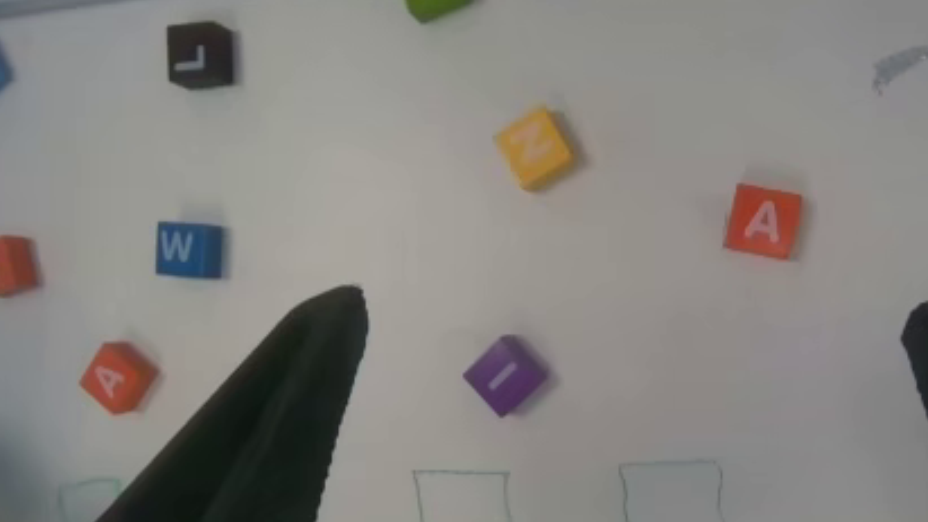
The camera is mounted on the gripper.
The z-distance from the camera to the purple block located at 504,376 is 0.36 m.
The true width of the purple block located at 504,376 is 0.03 m.
